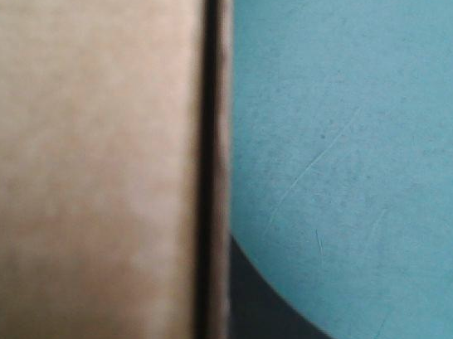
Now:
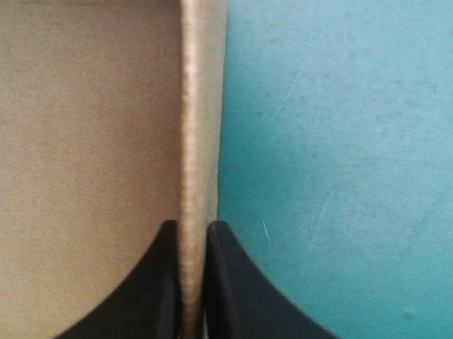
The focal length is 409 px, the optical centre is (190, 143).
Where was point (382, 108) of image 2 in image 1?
[426, 124]
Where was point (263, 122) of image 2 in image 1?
[321, 123]
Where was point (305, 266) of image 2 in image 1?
[350, 262]
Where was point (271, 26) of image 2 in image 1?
[335, 49]
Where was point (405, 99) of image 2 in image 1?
[446, 119]
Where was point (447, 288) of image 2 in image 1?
out of view
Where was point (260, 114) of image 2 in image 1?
[319, 117]
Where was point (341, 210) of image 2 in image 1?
[387, 211]
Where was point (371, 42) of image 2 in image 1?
[417, 70]
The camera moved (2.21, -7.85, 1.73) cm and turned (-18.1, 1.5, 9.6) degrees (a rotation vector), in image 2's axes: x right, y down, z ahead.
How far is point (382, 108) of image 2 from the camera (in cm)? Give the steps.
Same point in image 1: (426, 124)
Lens distortion: small
Corrected for the turn = (426, 124) rotated by (18.1, -1.5, -9.6) degrees = (413, -53)
Disparity in y = -53 − 108 = -161 px
Pixels from centre = -53 − 143 = -196 px
Depth = (focal length × move down − pixels from centre × move ahead) ÷ disparity = (409 × (-7.85) − (-196) × 1.73) ÷ (-161) = (-3210.65 − (-339.08)) ÷ (-161) = -2871.57 ÷ (-161) = 17.8 cm
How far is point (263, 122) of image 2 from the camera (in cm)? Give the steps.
Same point in image 1: (321, 123)
Lens distortion: small
Corrected for the turn = (321, 123) rotated by (18.1, -1.5, -9.6) degrees = (302, -35)
Disparity in y = -35 − 122 = -157 px
Pixels from centre = -35 − 143 = -178 px
Depth = (focal length × move down − pixels from centre × move ahead) ÷ disparity = (409 × (-7.85) − (-178) × 1.73) ÷ (-157) = (-3210.65 − (-307.94)) ÷ (-157) = -2902.71 ÷ (-157) = 18.5 cm
